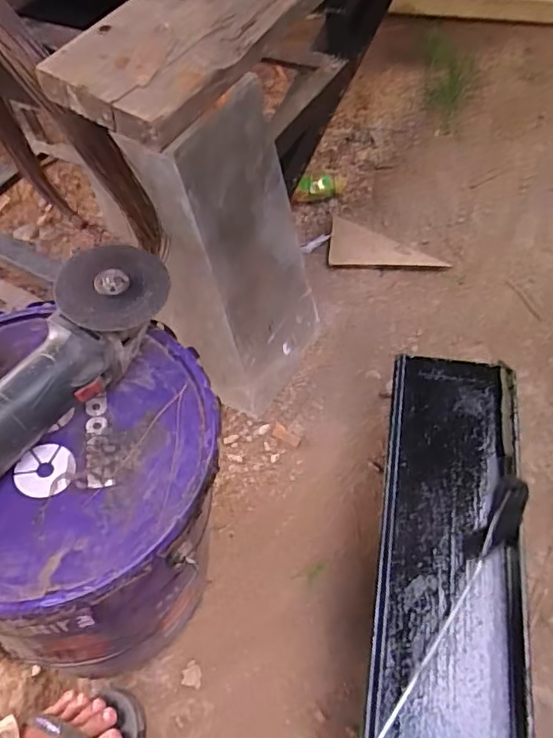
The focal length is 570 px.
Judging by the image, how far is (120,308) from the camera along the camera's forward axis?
49.1 cm

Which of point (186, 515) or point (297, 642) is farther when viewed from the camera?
point (297, 642)

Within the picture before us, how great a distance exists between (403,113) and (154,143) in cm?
135.4

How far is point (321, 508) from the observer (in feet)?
2.724

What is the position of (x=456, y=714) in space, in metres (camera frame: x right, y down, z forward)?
(0.176, 0.337, 0.554)

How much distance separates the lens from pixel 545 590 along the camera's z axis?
29.06 inches

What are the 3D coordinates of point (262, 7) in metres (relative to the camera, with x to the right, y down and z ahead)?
(-0.009, -0.241, 0.379)

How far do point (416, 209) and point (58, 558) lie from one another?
104.7cm

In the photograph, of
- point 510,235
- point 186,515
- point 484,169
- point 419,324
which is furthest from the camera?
point 484,169

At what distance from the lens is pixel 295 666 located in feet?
2.363

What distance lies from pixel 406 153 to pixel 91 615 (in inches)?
49.60

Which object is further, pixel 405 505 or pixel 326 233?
pixel 326 233

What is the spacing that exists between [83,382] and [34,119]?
90.9cm

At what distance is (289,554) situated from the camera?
803 mm

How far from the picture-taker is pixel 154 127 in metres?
0.317

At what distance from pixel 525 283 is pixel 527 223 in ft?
0.568

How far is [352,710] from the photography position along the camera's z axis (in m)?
0.681

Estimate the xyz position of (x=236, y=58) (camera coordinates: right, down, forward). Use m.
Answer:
(-0.025, -0.193, 0.353)

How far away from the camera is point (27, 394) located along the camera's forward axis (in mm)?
466

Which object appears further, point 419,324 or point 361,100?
point 361,100

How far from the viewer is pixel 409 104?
1539 millimetres

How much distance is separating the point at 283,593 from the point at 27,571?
430 mm

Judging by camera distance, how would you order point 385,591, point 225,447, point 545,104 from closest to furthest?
1. point 385,591
2. point 225,447
3. point 545,104
